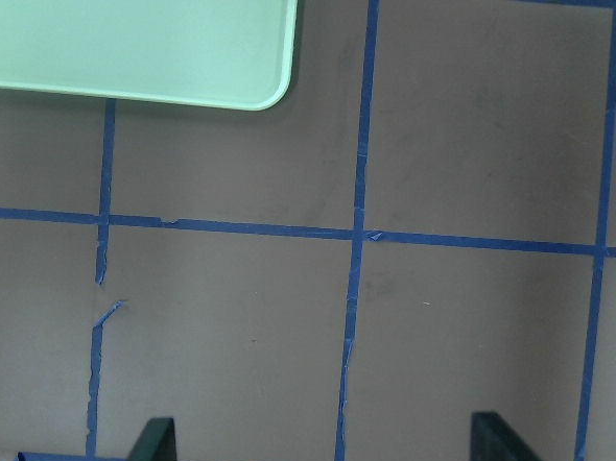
The left/right gap between the gripper fingers and the rectangular mint-green tray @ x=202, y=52 measures 92 millimeters left.
Measured from the camera, the rectangular mint-green tray is 456 millimeters away.
To be aimed dead at the rectangular mint-green tray, I should move in my camera view up.
